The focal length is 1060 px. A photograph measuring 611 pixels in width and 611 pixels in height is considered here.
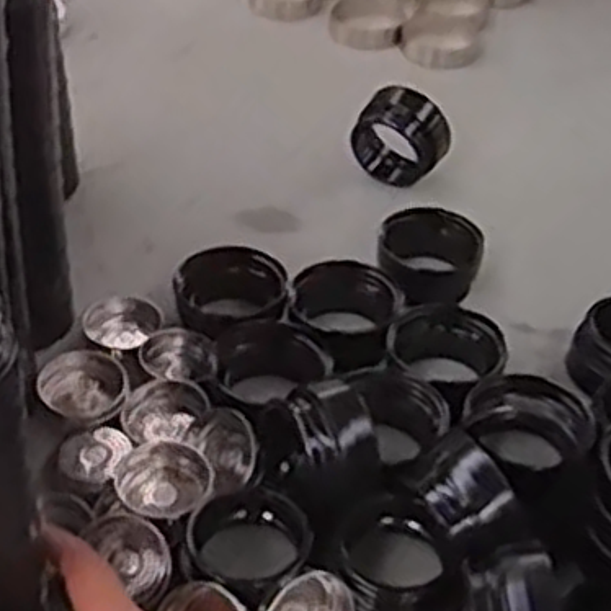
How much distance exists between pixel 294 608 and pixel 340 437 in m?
0.082

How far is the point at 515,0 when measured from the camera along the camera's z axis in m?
0.971

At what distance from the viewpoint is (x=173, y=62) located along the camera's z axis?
87.6 cm

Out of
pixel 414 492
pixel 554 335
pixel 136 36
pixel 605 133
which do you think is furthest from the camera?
pixel 136 36

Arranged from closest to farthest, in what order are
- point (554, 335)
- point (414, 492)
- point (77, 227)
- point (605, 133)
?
1. point (414, 492)
2. point (554, 335)
3. point (77, 227)
4. point (605, 133)

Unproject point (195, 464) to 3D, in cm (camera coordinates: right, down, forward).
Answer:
(-5.4, 7.8, 51.7)

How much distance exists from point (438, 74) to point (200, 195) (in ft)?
0.844

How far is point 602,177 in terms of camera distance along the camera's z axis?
769 mm

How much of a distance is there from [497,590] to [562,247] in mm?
318

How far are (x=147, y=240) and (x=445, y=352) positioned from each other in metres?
0.213

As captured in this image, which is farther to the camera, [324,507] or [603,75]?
[603,75]

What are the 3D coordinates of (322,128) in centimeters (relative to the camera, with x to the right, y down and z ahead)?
(1.3, -13.3, 79.7)

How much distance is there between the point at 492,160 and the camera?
30.80 inches

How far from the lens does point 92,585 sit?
1.357 feet

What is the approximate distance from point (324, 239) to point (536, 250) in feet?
0.455

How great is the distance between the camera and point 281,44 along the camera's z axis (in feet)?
2.954

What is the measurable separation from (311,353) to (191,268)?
10.7cm

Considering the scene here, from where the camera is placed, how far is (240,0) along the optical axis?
96.0 cm

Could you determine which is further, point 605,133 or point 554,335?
point 605,133

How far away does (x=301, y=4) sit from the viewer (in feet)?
3.084

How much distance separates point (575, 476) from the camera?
0.510m

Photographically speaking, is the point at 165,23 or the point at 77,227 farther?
the point at 165,23

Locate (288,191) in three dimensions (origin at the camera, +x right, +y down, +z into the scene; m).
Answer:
(-0.012, -0.079, 0.741)
